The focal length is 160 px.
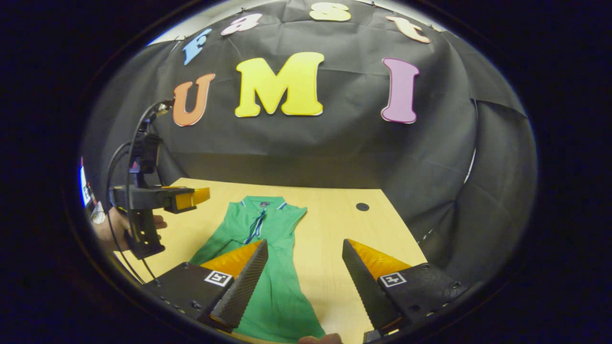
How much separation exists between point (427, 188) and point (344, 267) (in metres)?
0.550

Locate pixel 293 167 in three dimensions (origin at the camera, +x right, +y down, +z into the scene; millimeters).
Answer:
(-56, -41, 623)

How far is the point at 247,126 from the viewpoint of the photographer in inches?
21.09

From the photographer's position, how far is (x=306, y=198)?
612 mm

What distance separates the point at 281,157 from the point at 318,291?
52.6 cm

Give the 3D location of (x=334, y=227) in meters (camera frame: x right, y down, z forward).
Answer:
(0.089, 0.187, 0.460)

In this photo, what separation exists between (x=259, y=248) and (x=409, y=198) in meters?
0.709

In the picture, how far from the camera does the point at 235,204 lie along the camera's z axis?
0.529 metres

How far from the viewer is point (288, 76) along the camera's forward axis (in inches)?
17.36

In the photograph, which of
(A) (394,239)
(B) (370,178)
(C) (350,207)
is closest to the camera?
(A) (394,239)

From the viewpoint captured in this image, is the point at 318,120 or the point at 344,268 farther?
the point at 318,120

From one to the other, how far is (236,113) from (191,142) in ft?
0.986

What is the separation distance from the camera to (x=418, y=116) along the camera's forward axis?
0.442 metres

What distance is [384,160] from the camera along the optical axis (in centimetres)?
58.1

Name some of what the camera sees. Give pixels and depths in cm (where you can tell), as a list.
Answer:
- table [334, 225]: 47.1 cm
- shirt [267, 267]

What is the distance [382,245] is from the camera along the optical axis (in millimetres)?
378

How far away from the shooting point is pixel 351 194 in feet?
2.123

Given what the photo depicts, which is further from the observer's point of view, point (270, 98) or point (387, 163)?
point (387, 163)
